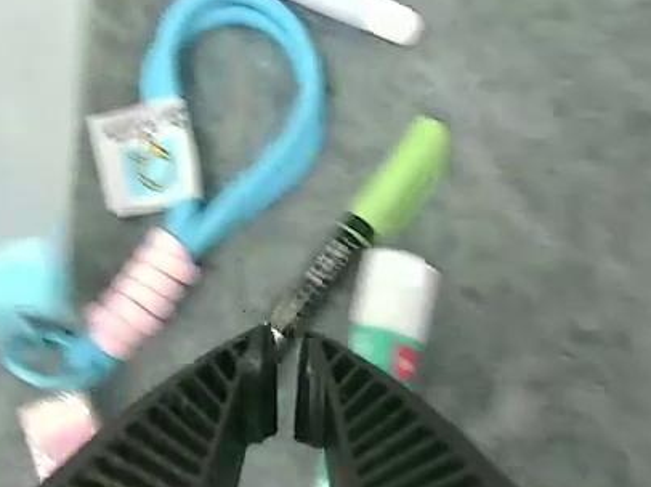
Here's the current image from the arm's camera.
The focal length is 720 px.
Prompt: Camera-to-white tube at (387, 308) range, in centimetres? Roughly is fine.
Response: 20 cm

Prompt: If you measured straight from the white tube at (387, 308) to the point at (348, 152) with a ruler, what would you get, in centimetres? Roughly is fine.
Response: 5 cm

Prompt: Depth estimate for the point at (422, 348), please. (Unit: centimetres) Roughly is fine.
Response: 22 cm

Prompt: distance from camera to the point at (348, 152), in centimetres? Roughly is fine.
Response: 22 cm

Prompt: What's the distance between the point at (404, 164) and the point at (353, 4), in centimetres? Roughly is fine.
Response: 6 cm

Prompt: The point at (473, 263) and the point at (329, 420): distance, in centimetres? Roughly is fine.
Response: 12 cm

Prompt: Has the point at (353, 4) got more than 10 cm of space between it and the camera? (yes/no)
Response: yes

Prompt: how far away is the point at (169, 143) from the point at (422, 348)
(Unit: centimetres) Roughly is fine.
Response: 10 cm

